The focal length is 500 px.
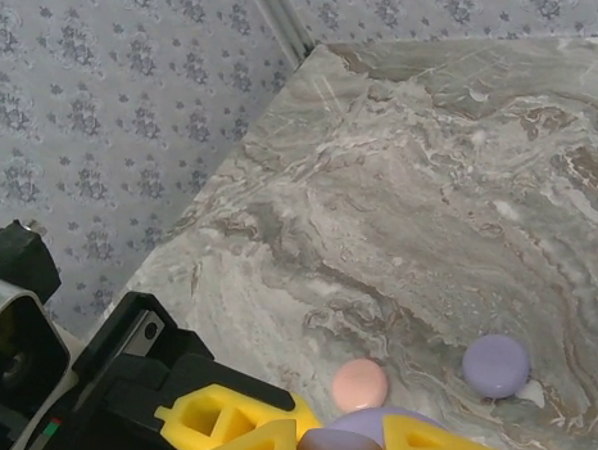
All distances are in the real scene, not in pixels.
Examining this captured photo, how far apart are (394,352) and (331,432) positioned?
36.0 cm

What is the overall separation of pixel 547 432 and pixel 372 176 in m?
0.34

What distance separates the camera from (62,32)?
647mm

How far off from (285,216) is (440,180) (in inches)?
7.55

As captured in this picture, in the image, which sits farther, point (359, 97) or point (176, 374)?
point (359, 97)

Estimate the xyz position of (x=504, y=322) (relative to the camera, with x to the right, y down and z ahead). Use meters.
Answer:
(0.170, 0.080, 0.398)

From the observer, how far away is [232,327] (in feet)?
1.78

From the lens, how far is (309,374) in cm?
45.9

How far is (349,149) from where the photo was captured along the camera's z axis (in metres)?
0.64

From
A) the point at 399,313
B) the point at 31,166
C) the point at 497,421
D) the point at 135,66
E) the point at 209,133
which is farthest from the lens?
the point at 209,133

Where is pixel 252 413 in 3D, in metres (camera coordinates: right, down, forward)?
(-0.014, 0.055, 0.145)

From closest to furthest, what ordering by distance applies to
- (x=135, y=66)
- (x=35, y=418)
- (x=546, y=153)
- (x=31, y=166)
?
(x=35, y=418) → (x=546, y=153) → (x=31, y=166) → (x=135, y=66)

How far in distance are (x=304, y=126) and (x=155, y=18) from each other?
0.25 meters

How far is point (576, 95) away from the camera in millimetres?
510

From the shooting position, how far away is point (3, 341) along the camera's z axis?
0.347ft

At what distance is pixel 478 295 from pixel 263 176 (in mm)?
357

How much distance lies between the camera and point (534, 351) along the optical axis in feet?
1.22

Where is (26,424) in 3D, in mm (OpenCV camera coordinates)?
(-65, 48, 121)

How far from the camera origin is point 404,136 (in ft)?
1.97

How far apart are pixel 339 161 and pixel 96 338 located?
1.616 feet

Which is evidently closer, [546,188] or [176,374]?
[176,374]

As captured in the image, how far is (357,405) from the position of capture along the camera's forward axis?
39.7cm

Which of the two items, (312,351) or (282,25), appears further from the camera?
(282,25)
